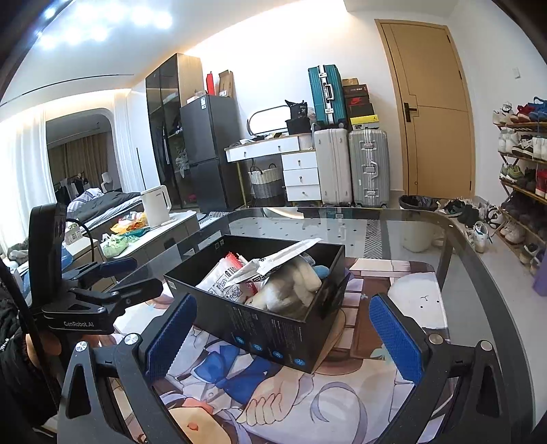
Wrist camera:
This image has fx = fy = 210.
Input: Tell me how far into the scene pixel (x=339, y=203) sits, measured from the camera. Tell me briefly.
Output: Pixel (x=339, y=203) has a depth from the camera of 191.1 cm.
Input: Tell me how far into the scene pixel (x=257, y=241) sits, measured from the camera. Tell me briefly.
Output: Pixel (x=257, y=241) has a depth from the camera of 28.3 cm.
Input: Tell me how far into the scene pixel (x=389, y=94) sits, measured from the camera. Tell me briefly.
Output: Pixel (x=389, y=94) has a depth from the camera of 160.9 cm.
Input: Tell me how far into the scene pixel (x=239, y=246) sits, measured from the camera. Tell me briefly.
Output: Pixel (x=239, y=246) has a depth from the camera of 29.9 cm.
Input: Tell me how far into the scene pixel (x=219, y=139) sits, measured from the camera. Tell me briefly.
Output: Pixel (x=219, y=139) has a depth from the camera of 211.4 cm.
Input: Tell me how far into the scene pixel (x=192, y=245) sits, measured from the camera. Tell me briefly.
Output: Pixel (x=192, y=245) has a depth from the camera of 51.7 cm.
